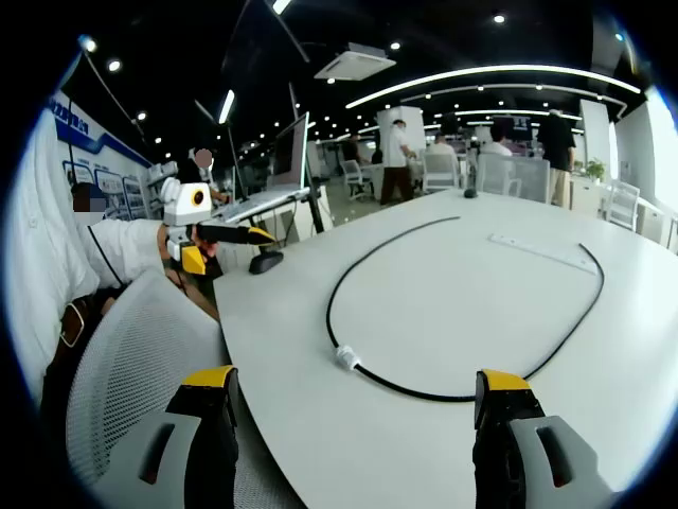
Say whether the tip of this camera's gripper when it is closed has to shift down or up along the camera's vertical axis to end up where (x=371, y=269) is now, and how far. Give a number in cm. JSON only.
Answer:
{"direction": "up", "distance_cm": 5.1}

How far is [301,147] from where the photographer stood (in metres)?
0.60

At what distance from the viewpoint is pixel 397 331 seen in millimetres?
281

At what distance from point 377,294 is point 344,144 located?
16.918ft

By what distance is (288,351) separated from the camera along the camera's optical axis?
0.914 feet

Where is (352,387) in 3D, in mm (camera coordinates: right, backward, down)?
(4, -216, 132)

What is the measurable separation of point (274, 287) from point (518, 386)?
43.7 cm

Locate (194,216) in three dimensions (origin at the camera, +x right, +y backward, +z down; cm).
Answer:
(-24.2, -28.8, -7.5)

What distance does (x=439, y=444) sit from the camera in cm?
13.7

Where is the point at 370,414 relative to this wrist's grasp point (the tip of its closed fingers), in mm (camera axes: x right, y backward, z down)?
(17, -58, 83)

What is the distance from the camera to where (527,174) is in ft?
2.60

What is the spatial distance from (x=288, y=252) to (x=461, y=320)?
1.553ft

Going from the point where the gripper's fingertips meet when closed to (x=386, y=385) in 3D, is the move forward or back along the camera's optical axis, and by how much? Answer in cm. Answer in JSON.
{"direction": "forward", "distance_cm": 8.4}

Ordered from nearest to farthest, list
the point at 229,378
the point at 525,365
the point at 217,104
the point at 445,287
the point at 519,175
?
the point at 229,378 < the point at 525,365 < the point at 445,287 < the point at 519,175 < the point at 217,104

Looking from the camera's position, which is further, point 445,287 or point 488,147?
point 488,147

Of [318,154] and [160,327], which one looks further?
[318,154]

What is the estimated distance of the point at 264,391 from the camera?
8.69 inches

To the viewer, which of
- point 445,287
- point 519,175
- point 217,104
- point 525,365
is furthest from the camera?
point 217,104

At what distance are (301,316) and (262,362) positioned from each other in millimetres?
101

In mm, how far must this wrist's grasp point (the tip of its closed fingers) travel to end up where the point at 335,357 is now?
146

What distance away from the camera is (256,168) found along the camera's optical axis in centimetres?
440.0

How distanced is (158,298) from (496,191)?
135.6cm

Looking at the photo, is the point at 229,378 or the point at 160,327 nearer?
the point at 229,378

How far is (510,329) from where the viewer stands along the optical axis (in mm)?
230

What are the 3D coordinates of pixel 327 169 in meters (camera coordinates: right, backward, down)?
(-0.496, -5.117, -2.316)

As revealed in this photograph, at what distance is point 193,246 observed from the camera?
0.837 ft

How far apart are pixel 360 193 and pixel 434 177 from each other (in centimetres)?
210.6
